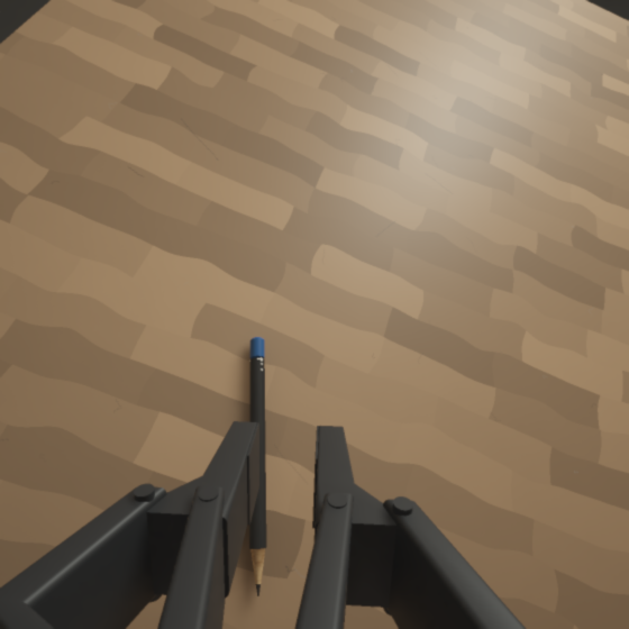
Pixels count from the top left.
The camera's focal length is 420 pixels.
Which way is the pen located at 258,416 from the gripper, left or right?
left
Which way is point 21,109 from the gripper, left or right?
left
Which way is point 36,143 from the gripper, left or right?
left
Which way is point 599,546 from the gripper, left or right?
right
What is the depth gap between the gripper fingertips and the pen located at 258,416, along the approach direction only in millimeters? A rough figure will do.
52
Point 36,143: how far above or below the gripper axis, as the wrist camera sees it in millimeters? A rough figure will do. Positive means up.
+111
